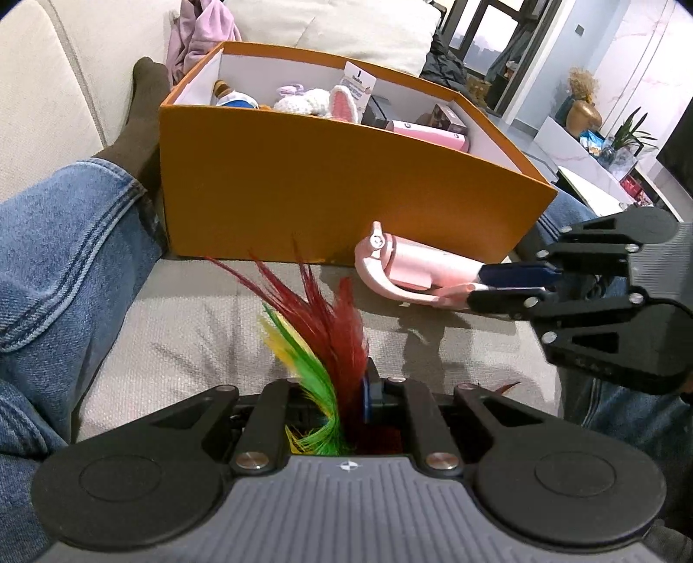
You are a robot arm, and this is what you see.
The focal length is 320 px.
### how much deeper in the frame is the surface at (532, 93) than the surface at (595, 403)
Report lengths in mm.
1943 millimetres

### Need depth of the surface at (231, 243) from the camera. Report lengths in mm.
216 millimetres

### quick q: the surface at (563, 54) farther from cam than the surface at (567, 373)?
yes

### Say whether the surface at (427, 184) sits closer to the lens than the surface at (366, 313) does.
yes

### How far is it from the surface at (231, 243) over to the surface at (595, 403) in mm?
329 millimetres

